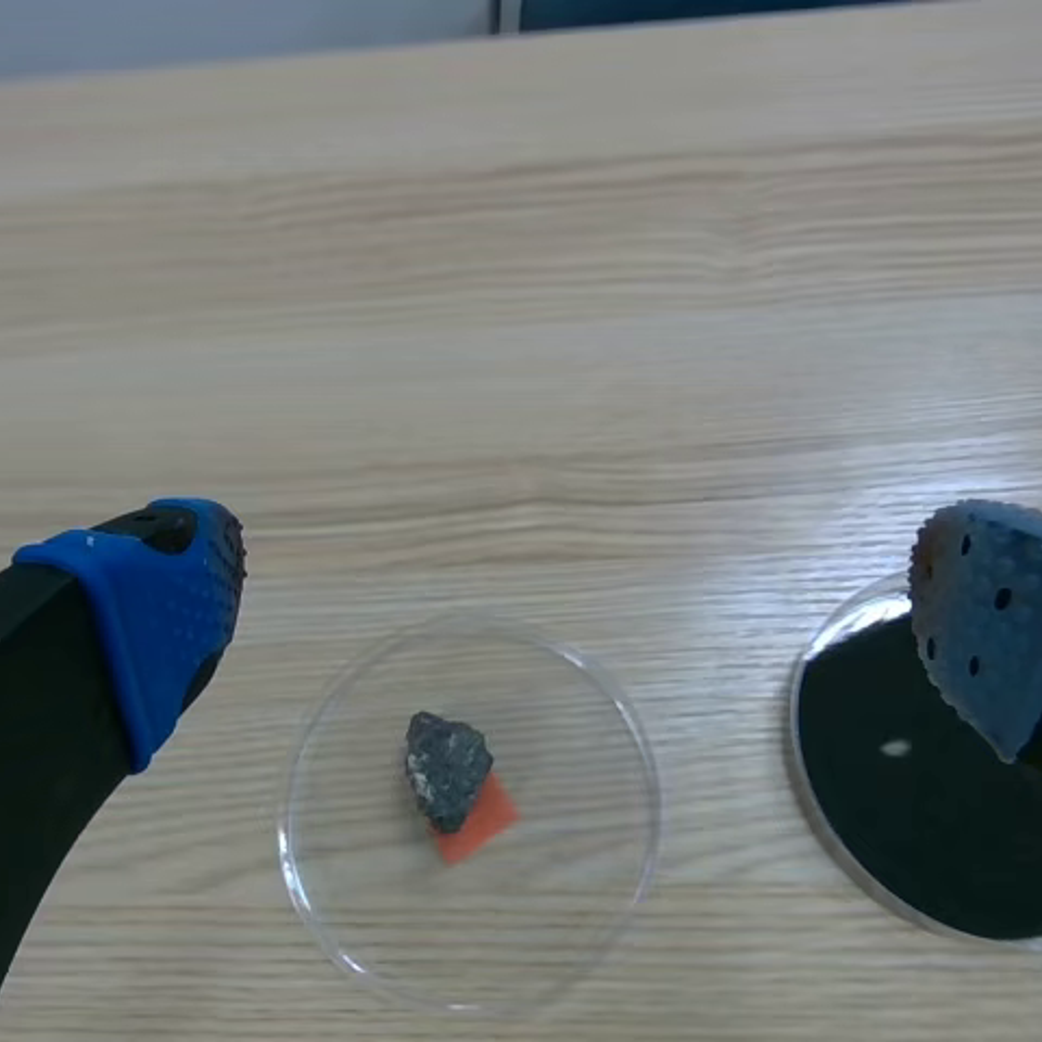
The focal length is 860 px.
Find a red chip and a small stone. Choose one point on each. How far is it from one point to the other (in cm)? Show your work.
Red chip: pixel (480, 826), depth ≈ 20.9 cm
Small stone: pixel (446, 767), depth ≈ 19.8 cm
Offset in the image plane ≈ 1.9 cm
Depth offset = 20.9 - 19.8 = 1.1 cm
Straight-line distance = √(offset in the image plane² + depth offset²) = √(1.9² + 1.1²) = 2.2 cm
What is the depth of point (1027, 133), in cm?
30.3
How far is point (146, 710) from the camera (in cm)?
9.5
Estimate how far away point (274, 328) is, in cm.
28.8
